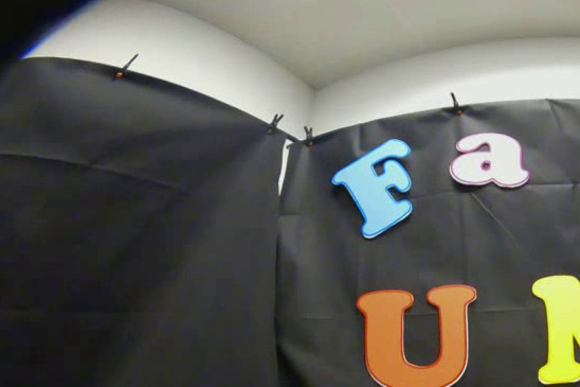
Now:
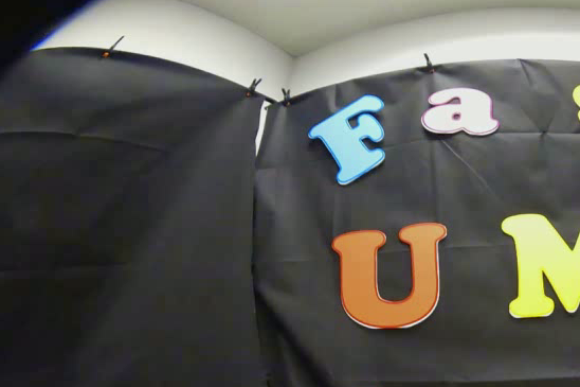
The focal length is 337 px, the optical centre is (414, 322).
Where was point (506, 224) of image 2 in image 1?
[537, 286]
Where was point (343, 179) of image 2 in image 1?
[369, 232]
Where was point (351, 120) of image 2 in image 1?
[377, 166]
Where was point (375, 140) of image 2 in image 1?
[401, 190]
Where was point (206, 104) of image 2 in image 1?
[226, 140]
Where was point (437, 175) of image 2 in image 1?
[466, 231]
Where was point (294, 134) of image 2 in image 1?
[317, 178]
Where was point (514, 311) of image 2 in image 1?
[543, 377]
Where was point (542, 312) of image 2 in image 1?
[571, 378]
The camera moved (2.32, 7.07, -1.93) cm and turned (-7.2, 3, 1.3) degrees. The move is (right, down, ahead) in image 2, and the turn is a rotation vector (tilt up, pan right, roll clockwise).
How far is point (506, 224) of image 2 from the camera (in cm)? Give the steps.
Same point in image 1: (537, 286)
Lens distortion: too large to triangulate
Depth by eye: about 79.3 cm
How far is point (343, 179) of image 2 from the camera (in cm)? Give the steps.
Same point in image 1: (369, 232)
Lens distortion: too large to triangulate
Depth by eye: about 86.7 cm
